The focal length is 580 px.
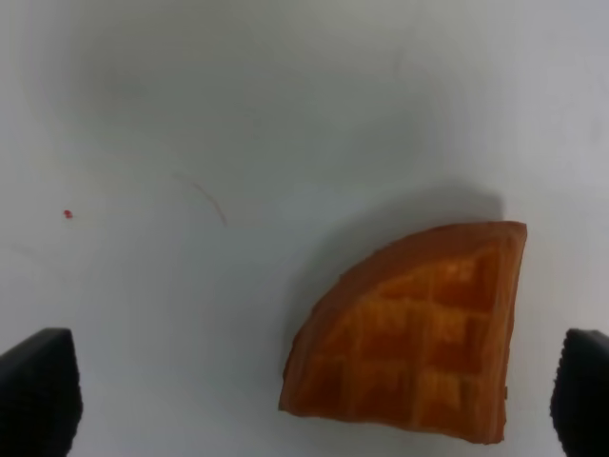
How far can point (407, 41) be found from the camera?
219mm

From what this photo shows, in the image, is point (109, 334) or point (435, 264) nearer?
point (435, 264)

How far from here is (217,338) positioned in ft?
0.834

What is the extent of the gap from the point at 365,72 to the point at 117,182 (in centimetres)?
11.7

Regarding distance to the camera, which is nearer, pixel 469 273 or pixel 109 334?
pixel 469 273

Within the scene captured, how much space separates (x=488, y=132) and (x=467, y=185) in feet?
0.069

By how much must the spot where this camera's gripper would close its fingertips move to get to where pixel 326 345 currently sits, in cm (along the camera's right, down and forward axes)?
(0.5, 1.1, 8.6)

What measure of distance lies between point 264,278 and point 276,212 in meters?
0.029

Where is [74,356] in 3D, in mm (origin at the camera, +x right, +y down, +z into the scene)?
(-46, 25, 116)

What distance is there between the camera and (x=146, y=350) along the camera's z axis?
26.2cm

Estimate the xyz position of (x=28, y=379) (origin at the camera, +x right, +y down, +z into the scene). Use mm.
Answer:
(-47, 25, 98)

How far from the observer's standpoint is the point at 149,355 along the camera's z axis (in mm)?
261

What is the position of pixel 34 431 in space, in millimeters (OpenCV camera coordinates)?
(-47, 35, 101)

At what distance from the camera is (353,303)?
0.665ft

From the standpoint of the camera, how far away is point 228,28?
233 mm

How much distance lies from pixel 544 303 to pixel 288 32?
143 mm

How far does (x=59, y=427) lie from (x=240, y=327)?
143mm

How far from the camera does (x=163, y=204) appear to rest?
0.826 ft

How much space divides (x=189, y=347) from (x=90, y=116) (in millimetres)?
110

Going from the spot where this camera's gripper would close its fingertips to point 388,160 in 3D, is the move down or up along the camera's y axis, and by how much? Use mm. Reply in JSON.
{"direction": "up", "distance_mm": 57}

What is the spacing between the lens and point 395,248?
220 mm

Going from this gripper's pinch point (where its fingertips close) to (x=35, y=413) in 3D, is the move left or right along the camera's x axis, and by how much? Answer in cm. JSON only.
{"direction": "left", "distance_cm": 4.9}

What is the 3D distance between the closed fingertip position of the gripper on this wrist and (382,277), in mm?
86

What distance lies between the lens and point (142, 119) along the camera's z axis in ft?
0.816
